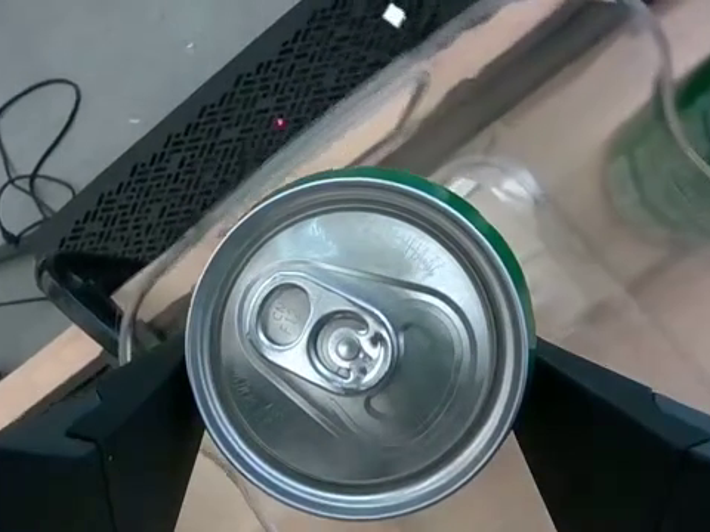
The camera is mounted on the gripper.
Tell me the distance from the camera to the surface at 21,147. Answer in m. Answer: 1.250 m
For the surface at 83,136 and the surface at 413,382, whose distance to the camera is larger? Answer: the surface at 83,136
What's the length of the vector from the surface at 369,278 to the green can at 357,343, in m? Answer: 0.011 m
Estimate the distance that separates the surface at 598,445 and the surface at 385,472. Answer in m. Answer: 0.033 m
Need depth of the green can at 357,343 from the camera. Answer in m. Answer: 0.077 m
